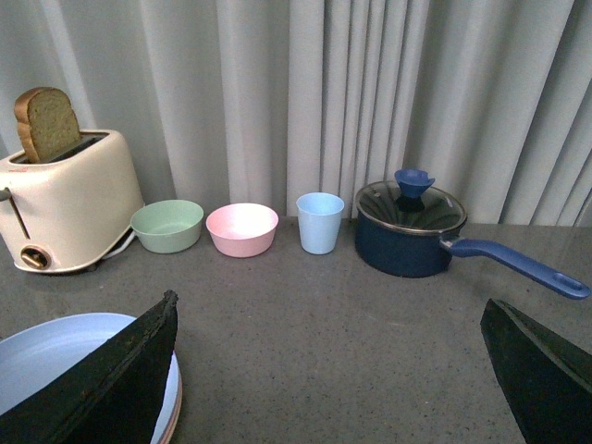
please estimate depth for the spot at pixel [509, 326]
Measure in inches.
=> roughly 3.5in
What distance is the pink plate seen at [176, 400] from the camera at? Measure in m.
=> roughly 0.327m
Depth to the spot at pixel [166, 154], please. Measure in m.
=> roughly 0.690m
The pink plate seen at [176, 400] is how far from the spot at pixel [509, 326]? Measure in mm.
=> roughly 315mm
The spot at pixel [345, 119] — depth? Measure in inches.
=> roughly 23.7in
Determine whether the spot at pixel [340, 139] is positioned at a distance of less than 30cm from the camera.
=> no
